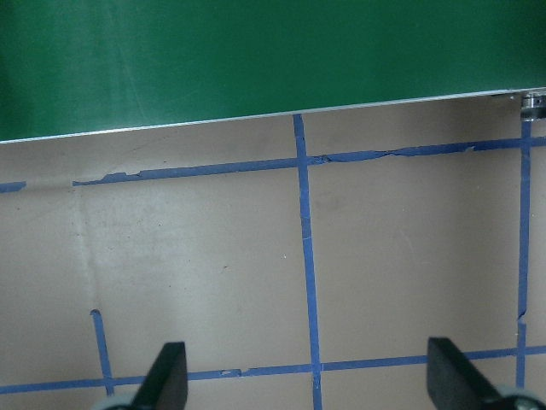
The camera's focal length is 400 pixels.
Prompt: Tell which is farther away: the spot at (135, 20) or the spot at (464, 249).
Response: the spot at (464, 249)

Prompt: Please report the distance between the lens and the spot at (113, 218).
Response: about 17.1 in

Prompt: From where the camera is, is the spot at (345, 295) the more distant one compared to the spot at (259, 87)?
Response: yep

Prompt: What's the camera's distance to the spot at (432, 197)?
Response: about 16.8 in

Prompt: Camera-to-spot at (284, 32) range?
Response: about 13.2 in

